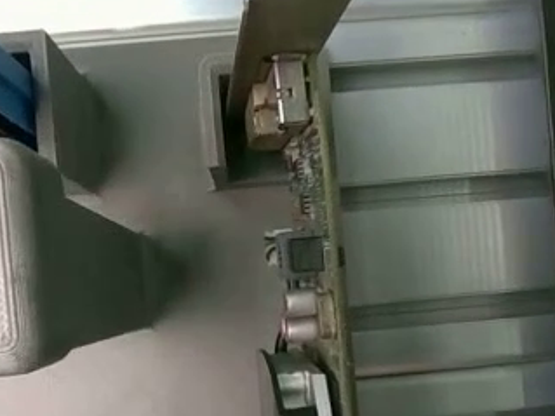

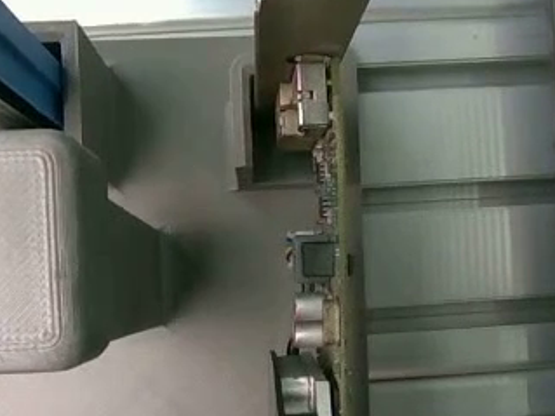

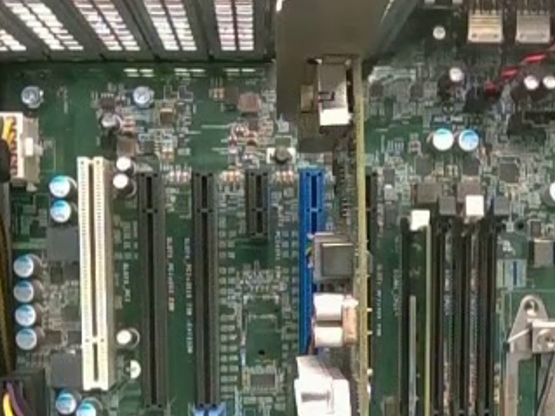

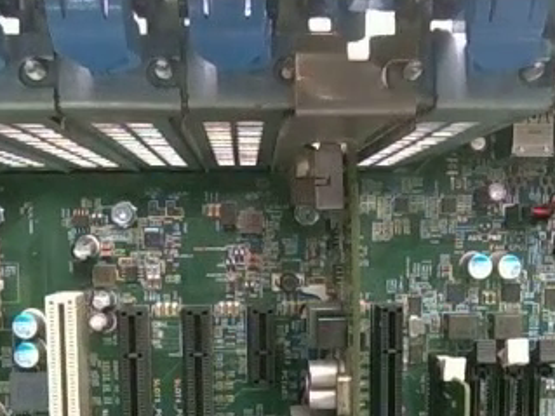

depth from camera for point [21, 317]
The camera is separated from point [21, 317] by 21.1 cm.
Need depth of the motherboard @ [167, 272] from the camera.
In camera coordinates, the motherboard @ [167, 272] has a depth of 22.0 cm.
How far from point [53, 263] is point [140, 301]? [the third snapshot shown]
Taking depth into account, point [140, 301] and point [53, 263] are 3.6 cm apart.
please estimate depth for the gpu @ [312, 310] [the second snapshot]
Seen from the camera, the gpu @ [312, 310] lies at a depth of 15.2 cm.
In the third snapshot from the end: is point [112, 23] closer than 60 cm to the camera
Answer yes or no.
yes
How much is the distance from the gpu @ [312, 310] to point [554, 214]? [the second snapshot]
In the real scene, the gpu @ [312, 310] and point [554, 214] are separated by 11.4 cm, point to point.
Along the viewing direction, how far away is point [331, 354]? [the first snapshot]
The distance from the camera to point [331, 354] comes out to 14.5 cm.
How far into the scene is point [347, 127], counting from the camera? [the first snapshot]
The distance from the camera to point [347, 127] is 23.0 cm.
